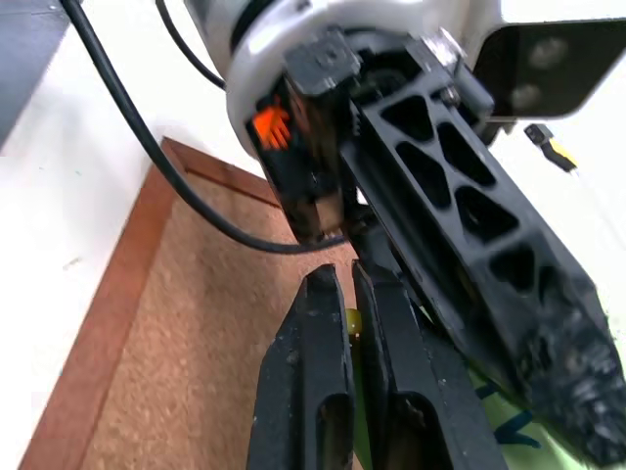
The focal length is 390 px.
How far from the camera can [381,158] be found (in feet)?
0.27

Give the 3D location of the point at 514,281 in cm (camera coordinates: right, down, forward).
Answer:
(3.8, 0.8, 7.0)

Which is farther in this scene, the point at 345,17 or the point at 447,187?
the point at 345,17

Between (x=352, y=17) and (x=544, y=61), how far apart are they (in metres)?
0.05

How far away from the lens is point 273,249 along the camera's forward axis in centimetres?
20.6

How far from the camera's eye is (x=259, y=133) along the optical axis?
108 millimetres

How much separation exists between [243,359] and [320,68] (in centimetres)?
13.0

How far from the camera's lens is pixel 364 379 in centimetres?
7.3

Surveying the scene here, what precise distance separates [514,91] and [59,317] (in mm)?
171

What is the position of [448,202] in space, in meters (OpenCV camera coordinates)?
(0.027, -0.006, 0.074)

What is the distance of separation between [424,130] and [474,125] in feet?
0.07

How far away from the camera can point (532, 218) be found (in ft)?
0.23

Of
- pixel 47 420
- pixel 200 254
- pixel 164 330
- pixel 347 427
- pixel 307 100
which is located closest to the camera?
pixel 347 427

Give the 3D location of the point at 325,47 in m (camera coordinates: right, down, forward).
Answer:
(0.004, -0.043, 0.088)

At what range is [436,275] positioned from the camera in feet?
0.25

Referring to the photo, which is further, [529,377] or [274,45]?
[274,45]

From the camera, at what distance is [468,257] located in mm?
69

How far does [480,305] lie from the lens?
0.230 ft

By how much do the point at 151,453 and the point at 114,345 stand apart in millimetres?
41

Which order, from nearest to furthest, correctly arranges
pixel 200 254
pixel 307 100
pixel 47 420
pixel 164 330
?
pixel 307 100, pixel 47 420, pixel 164 330, pixel 200 254

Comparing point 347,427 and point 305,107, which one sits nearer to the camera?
point 347,427

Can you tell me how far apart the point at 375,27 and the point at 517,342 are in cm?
8.2

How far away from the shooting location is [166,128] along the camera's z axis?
229 mm
